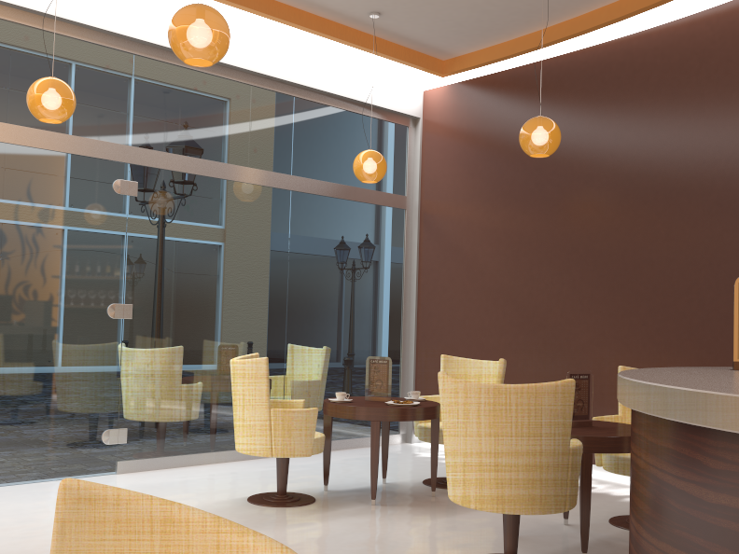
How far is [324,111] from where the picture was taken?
8156 mm

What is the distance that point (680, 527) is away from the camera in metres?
2.42

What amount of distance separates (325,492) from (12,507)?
6.95ft

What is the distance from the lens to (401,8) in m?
7.21

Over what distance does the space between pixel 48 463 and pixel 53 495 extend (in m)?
0.54

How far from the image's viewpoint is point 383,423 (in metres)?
6.54

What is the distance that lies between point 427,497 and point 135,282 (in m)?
2.90

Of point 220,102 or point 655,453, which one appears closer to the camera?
point 655,453

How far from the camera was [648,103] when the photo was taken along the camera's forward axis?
689 centimetres

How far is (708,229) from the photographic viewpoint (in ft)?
20.8

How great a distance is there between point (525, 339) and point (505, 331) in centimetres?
26

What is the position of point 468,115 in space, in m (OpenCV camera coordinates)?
(1.02, -1.66, 8.49)

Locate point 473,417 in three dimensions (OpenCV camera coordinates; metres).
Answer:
(0.52, 0.70, 4.08)

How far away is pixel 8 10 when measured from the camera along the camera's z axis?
612cm

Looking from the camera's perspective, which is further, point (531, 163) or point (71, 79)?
point (531, 163)

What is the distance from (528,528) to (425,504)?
34.3 inches

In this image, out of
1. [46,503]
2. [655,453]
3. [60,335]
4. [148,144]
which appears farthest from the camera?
[148,144]

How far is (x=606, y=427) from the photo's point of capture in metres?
4.93

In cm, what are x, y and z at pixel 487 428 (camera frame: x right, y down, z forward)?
(58, 74, 404)

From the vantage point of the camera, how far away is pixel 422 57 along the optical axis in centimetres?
835

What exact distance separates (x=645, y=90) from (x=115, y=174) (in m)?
4.42

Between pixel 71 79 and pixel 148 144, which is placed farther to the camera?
pixel 148 144

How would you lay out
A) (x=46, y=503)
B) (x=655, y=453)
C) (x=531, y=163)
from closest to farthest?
(x=655, y=453)
(x=46, y=503)
(x=531, y=163)
